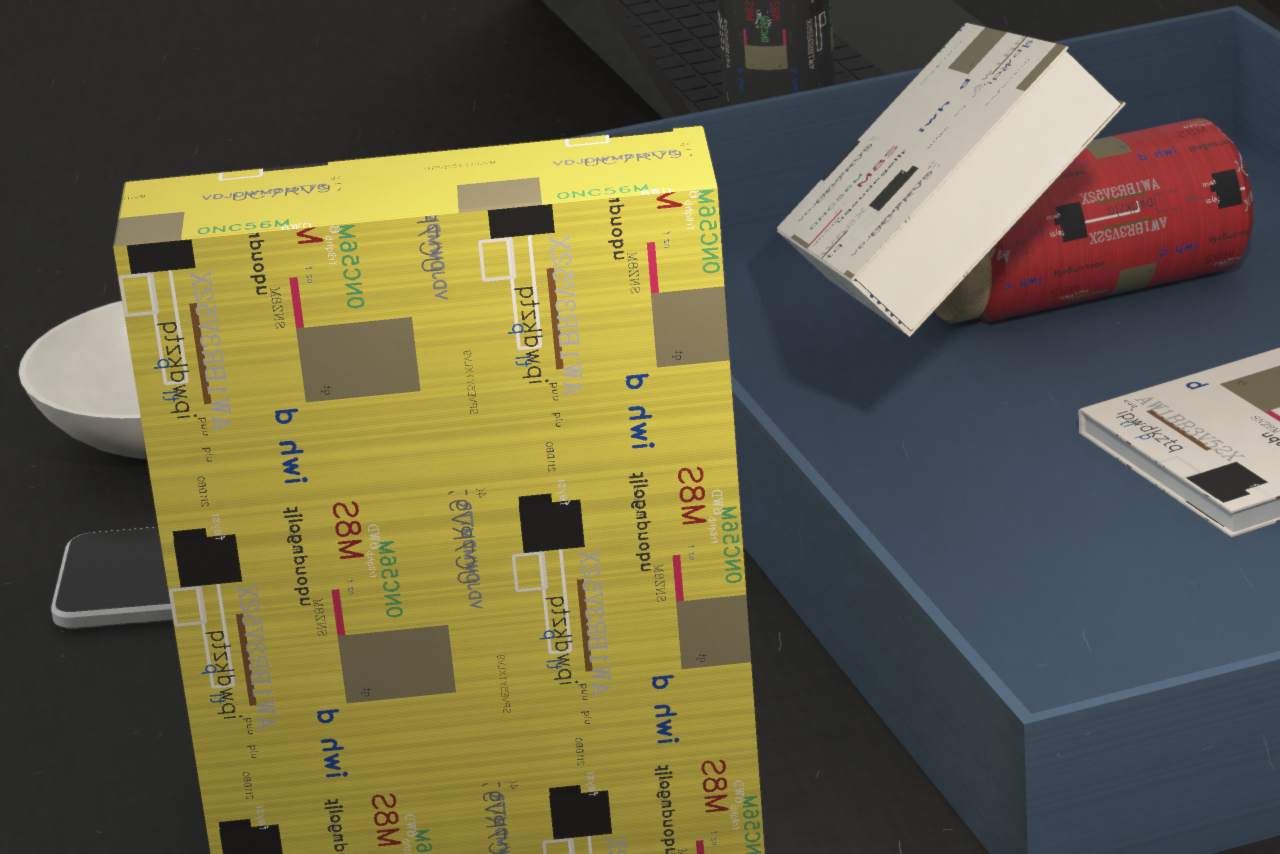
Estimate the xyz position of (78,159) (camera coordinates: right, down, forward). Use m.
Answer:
(-0.320, -0.153, 1.913)

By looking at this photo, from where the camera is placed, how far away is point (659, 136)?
3.542 feet

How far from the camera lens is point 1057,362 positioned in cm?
157.7

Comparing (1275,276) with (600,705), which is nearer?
(600,705)

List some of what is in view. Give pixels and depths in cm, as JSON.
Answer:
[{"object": "book", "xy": [948, 170], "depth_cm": 142.0}]

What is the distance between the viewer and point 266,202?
1055 millimetres

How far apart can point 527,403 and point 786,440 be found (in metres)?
0.316

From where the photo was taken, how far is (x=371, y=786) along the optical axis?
112.9 centimetres

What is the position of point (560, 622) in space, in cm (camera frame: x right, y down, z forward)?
(-2.6, 6.4, 110.5)

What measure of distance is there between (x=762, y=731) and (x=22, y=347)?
1.784 ft

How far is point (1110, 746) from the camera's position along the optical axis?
118.0 cm

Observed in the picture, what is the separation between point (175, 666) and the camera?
4.570ft

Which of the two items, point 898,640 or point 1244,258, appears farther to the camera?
point 1244,258

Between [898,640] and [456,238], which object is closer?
[456,238]

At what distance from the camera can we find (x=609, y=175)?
105.4 cm

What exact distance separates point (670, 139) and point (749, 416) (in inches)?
13.20

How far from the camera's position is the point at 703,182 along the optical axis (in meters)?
1.043

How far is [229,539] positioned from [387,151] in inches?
32.59
